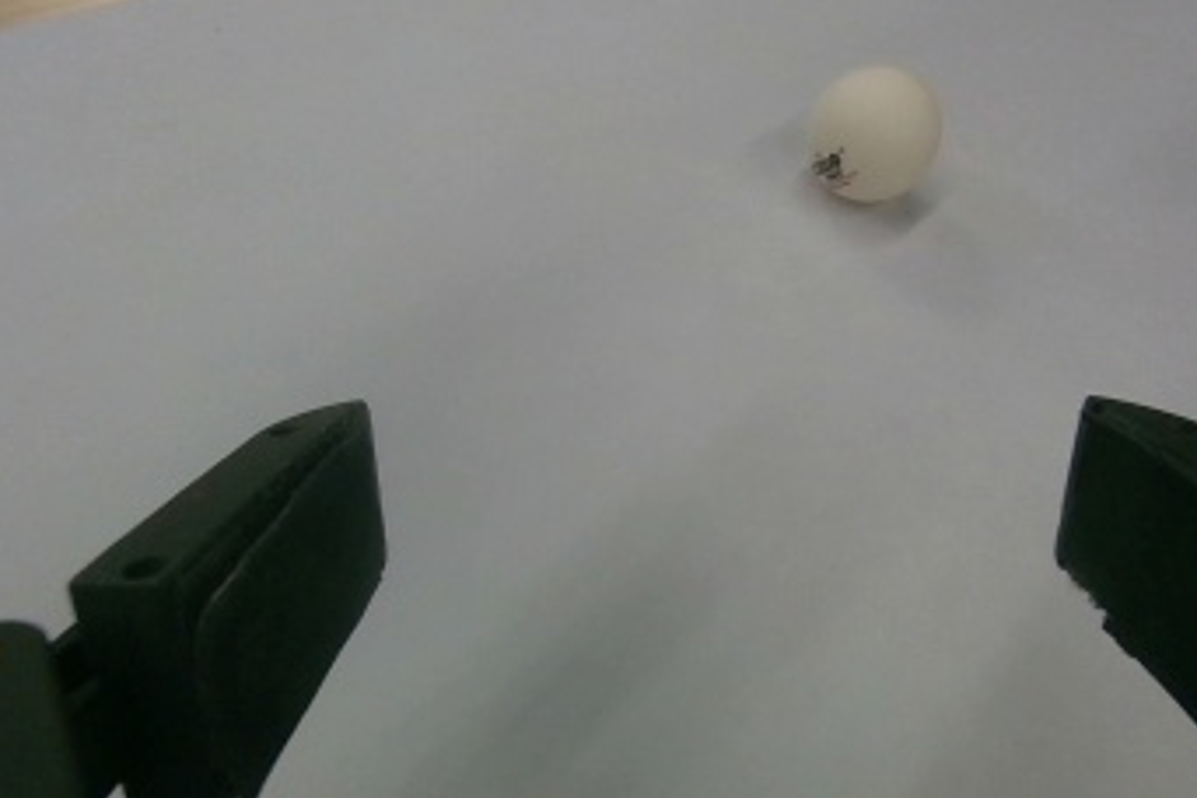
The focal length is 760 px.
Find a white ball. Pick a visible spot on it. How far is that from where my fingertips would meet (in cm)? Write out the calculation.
Where the fingertips would meet: pixel (713, 428), depth ≈ 11.2 cm
White ball: pixel (876, 117), depth ≈ 21.5 cm
Ahead = object depth - fingertip depth = 21.5 - 11.2 = 10.3 cm
Right of the fingertips ≈ 5.6 cm
Down from the fingertips ≈ -8.3 cm
Distance = √(ahead² + right² + down²) = √(10.3² + 5.6² + (-8.3)²) = 14.4 cm
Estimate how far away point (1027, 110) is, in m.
0.283
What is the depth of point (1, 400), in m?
0.174
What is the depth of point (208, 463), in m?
0.169
